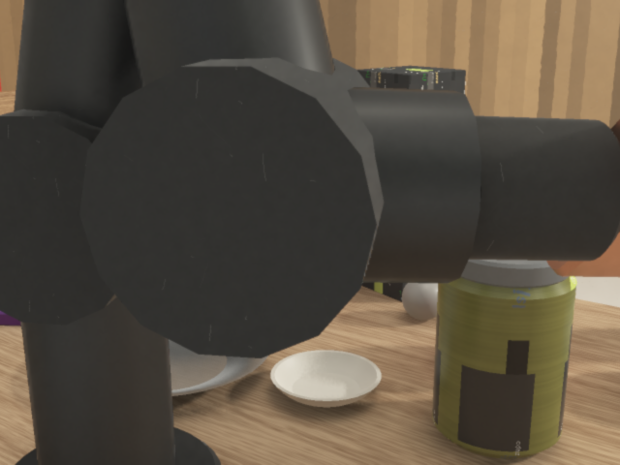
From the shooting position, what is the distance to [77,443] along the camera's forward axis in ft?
1.209

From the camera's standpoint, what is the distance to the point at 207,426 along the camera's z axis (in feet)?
1.734

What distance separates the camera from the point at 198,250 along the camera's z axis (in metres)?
0.237

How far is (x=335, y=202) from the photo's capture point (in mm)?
225

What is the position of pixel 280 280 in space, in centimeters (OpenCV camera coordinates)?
(-0.9, 1.5, 23.5)

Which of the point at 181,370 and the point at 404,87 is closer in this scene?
the point at 181,370

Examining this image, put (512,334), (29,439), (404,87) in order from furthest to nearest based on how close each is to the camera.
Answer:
(404,87)
(29,439)
(512,334)

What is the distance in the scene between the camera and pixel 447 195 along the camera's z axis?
25.1cm

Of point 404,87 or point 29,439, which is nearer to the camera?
point 29,439

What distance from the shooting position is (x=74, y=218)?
318mm

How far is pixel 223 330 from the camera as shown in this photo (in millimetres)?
243

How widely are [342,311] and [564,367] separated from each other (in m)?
0.274

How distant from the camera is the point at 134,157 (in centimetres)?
23.2

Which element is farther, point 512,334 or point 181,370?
point 181,370

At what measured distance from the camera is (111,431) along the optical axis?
369 millimetres

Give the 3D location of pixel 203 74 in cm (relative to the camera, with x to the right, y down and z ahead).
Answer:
(-3.0, -4.5, 22.1)

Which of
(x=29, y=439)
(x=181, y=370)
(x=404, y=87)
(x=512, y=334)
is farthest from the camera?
(x=404, y=87)

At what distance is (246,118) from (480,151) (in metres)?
0.087

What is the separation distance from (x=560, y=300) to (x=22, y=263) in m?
0.304

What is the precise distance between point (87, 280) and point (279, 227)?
13.0 centimetres

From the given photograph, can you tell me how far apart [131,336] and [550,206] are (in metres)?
0.201

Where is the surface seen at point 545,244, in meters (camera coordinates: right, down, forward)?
(0.083, 0.004, 0.273)

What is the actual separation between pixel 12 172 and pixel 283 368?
1.031 feet
